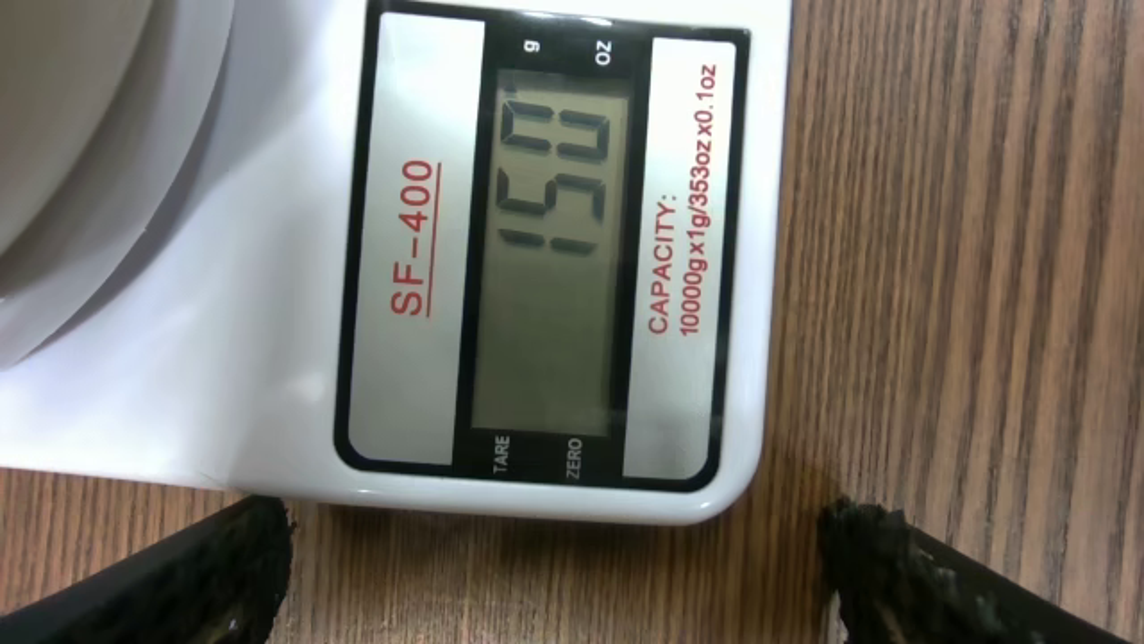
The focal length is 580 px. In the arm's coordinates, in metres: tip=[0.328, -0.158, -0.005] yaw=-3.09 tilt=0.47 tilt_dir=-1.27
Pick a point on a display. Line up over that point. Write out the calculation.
Display: at (549, 269)
Spot straight below the gripper: (572, 514)
Error right in the picture: about -0.001 m
Error up in the picture: about 0.042 m
Picture right, in the arm's axes = (cos(yaw), sin(yaw)) = (cos(-3.09), sin(-3.09)) = (-0.999, -0.052)
Picture up, in the arm's axes = (-sin(yaw), cos(yaw)) = (0.052, -0.999)
Move = error right * picture right + error up * picture up = -0.001 * (-0.999, -0.052) + 0.042 * (0.052, -0.999) = (0.003, -0.042) m
New position = tip + move = (0.328, -0.158) + (0.003, -0.042) = (0.331, -0.200) m
Length of the move = sqrt(0.003^2 + (-0.042)^2) = 0.042 m
Already lined up (within 0.02 m)? 0.042 >= 0.02, so no
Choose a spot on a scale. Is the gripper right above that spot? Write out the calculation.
Scale: at (435, 321)
Spot straight below the gripper: (572, 514)
Error right in the picture: about -0.017 m
Error up in the picture: about 0.035 m
Picture right, in the arm's axes = (cos(yaw), sin(yaw)) = (cos(-3.09), sin(-3.09)) = (-0.999, -0.052)
Picture up, in the arm's axes = (-sin(yaw), cos(yaw)) = (0.052, -0.999)
Move = error right * picture right + error up * picture up = -0.017 * (-0.999, -0.052) + 0.035 * (0.052, -0.999) = (0.019, -0.034) m
New position = tip + move = (0.328, -0.158) + (0.019, -0.034) = (0.347, -0.192) m
Length of the move = sqrt(0.019^2 + (-0.034)^2) = 0.039 m
Lined up (within 0.02 m)? 0.039 >= 0.02, so no
